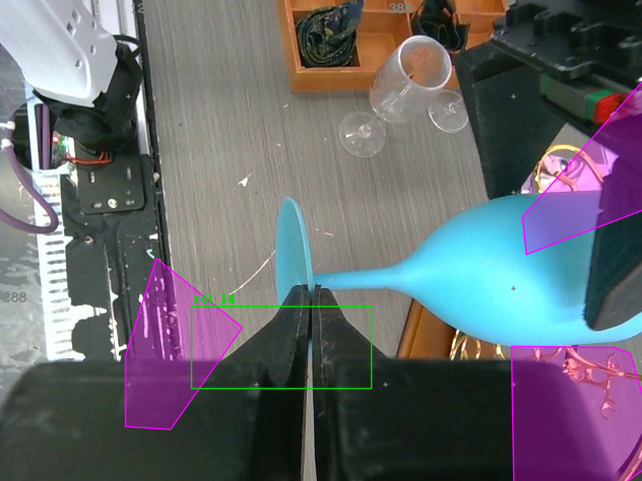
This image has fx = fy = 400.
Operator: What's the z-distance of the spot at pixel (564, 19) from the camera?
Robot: Estimated at 13.0cm.
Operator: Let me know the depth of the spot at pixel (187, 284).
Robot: It's roughly 47.4cm from the lens.
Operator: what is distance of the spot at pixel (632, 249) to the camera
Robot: Around 11.2cm.
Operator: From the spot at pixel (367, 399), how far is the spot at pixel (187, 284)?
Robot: Estimated: 47.2cm.
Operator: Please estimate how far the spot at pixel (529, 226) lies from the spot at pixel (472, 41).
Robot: The distance is about 56.8cm.
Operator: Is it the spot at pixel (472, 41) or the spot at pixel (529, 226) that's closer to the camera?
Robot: The nearer one is the spot at pixel (529, 226).
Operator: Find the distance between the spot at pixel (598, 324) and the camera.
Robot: About 14.5cm.
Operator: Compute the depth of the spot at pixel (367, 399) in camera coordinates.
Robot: Somewhere near 3.3cm.
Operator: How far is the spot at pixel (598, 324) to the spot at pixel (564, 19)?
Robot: Around 10.6cm.
